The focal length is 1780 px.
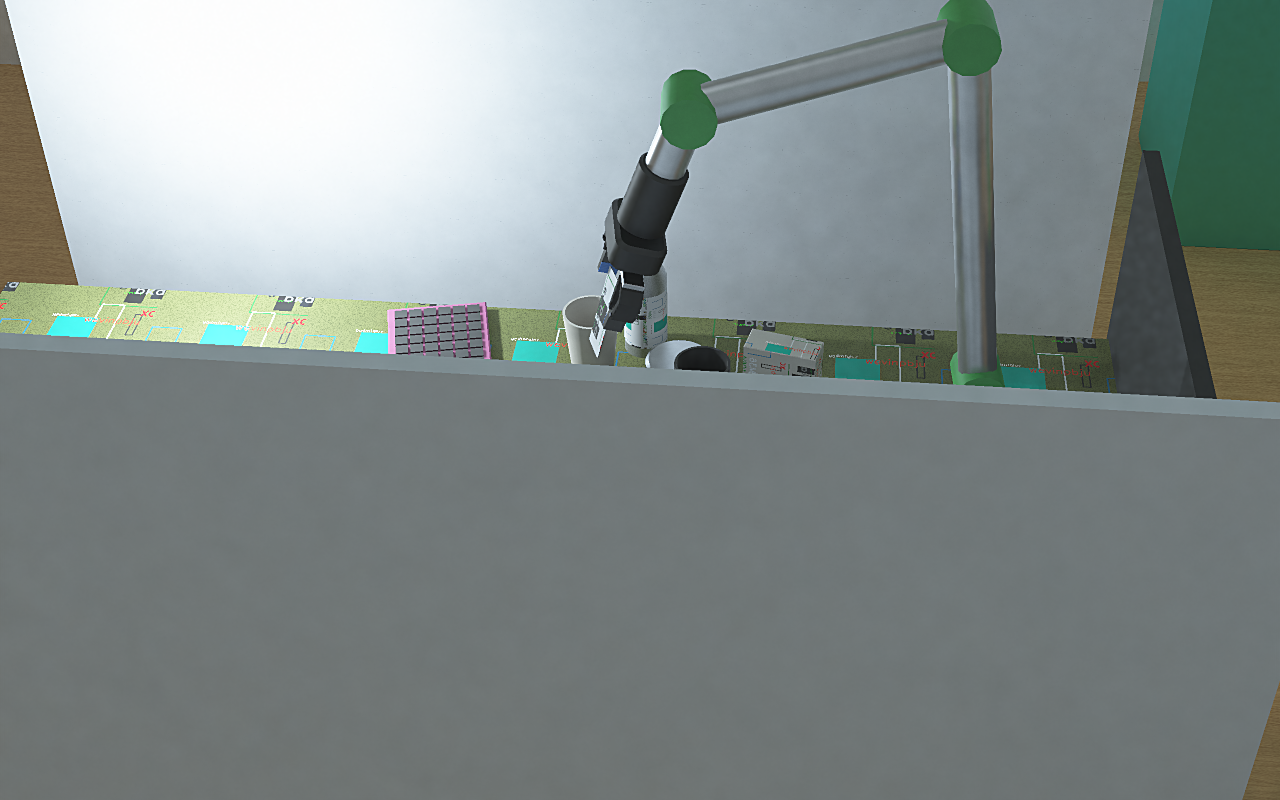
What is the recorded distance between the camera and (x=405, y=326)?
2306 mm

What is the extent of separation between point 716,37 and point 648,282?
357mm

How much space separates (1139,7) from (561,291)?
2.929 ft

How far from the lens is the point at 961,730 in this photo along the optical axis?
1564mm

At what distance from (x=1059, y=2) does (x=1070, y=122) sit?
0.17 meters

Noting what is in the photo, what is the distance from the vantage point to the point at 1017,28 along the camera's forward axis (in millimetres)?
2264

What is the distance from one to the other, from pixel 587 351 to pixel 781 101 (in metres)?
0.59

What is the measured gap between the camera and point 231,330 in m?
2.33

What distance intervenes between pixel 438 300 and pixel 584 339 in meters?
0.53

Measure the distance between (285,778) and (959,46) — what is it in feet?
3.08

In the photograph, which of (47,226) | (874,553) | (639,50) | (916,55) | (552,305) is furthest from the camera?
(47,226)

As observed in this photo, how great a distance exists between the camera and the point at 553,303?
8.583 feet

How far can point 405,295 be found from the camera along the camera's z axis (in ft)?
8.65

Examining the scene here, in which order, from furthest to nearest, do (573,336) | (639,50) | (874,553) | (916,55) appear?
(639,50) > (573,336) > (916,55) > (874,553)

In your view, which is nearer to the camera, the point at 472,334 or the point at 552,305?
the point at 472,334

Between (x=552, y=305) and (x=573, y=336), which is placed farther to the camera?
(x=552, y=305)

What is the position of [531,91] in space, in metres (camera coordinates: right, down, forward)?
(-0.146, -0.415, 2.396)

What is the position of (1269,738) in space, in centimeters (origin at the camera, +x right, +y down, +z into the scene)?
(101.7, 54.7, 287.6)

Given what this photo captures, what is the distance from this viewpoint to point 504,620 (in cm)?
153.6

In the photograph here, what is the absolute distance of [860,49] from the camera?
1.65 metres

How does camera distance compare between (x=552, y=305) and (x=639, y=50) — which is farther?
(x=552, y=305)

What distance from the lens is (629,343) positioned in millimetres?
2271

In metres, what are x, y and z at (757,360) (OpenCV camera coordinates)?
(0.134, -0.045, 2.023)
